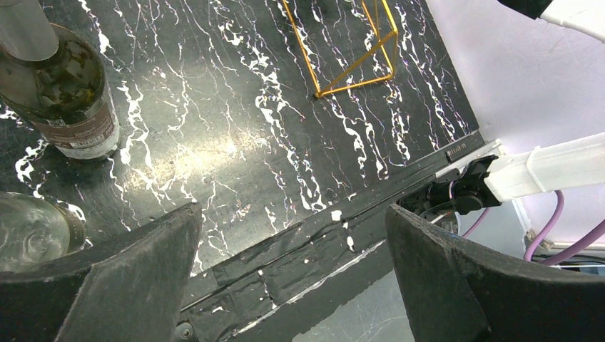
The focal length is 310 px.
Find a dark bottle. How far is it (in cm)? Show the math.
Pixel: (53, 83)
Edge pixels: (21, 117), (86, 42)
Apparent span = √((86 - 21)² + (117 - 42)²) = 99 px
True span ≈ 7.4 cm
Depth = focal length · true span / apparent span = 310 · 7.4 / 99 = 23.2 cm
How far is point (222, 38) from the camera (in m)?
0.499
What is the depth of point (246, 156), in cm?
48.0
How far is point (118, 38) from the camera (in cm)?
42.9
